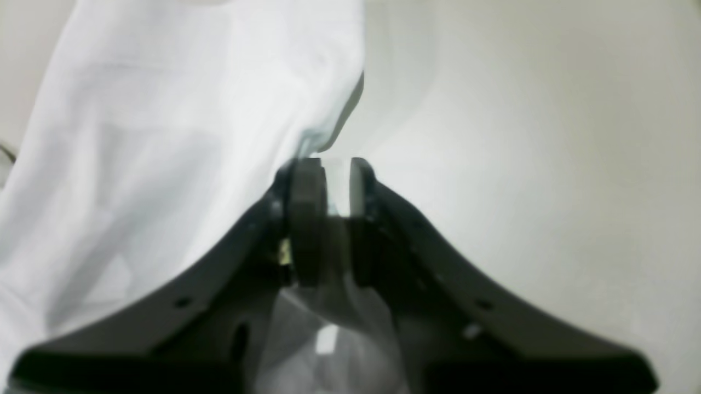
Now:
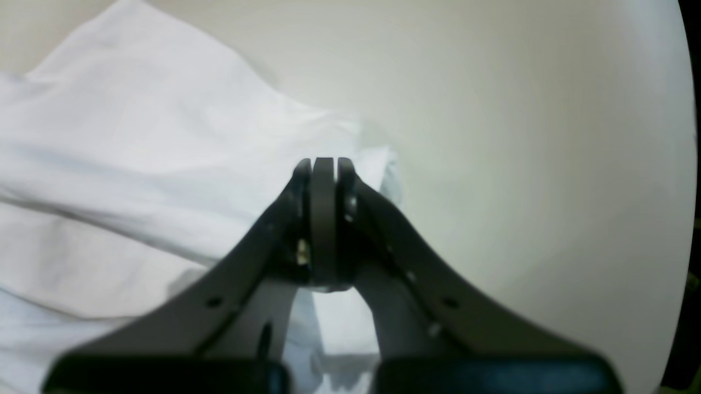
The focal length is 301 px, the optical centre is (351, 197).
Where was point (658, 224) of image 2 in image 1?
out of view
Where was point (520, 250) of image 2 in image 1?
out of view
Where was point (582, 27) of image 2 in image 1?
out of view
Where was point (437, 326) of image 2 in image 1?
on the gripper
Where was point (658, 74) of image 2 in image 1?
out of view
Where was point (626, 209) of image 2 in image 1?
out of view
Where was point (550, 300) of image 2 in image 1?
out of view
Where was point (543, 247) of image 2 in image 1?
out of view
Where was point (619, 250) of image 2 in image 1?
out of view
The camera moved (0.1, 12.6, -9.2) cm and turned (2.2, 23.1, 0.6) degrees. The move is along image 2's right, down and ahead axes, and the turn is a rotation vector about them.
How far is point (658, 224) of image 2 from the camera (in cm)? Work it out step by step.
Same point in image 1: out of view, so can't triangulate
Estimated depth ≈ 27.4 cm
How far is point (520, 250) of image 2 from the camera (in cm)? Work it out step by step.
Same point in image 1: out of view, so can't triangulate
Estimated depth ≈ 23.1 cm
